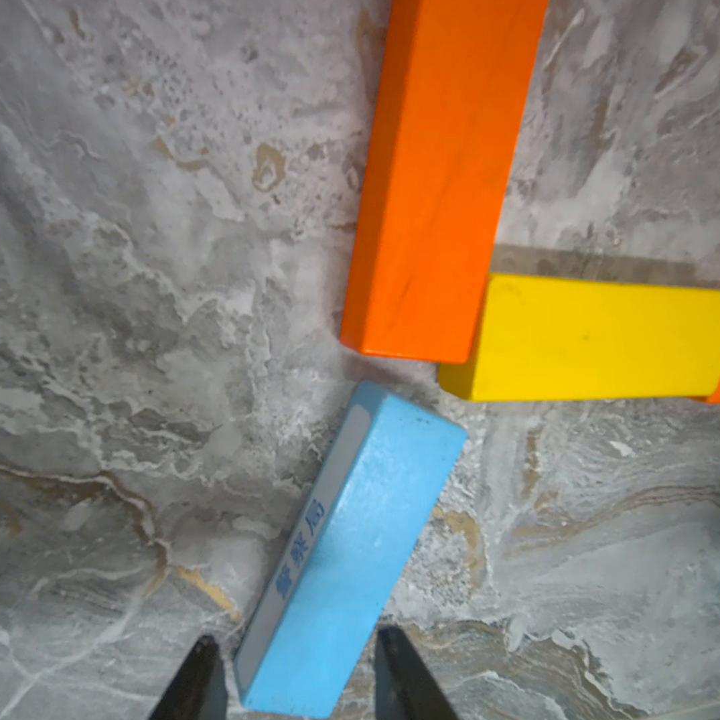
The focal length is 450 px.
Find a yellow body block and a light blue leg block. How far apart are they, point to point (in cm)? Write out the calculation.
Yellow body block: pixel (568, 341), depth ≈ 11.5 cm
Light blue leg block: pixel (394, 453), depth ≈ 11.0 cm
Gap across the image ≈ 5.3 cm
Depth gap = 11.5 - 11.0 = 0.5 cm
Straight-line distance = sqrt(gap across the image^2 + depth gap^2) = sqrt(5.3^2 + 0.5^2) = 5.3 cm
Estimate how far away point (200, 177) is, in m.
0.094
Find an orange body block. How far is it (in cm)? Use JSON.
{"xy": [465, 31], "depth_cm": 8.8}
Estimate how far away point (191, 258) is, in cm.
9.7
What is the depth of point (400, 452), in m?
0.110
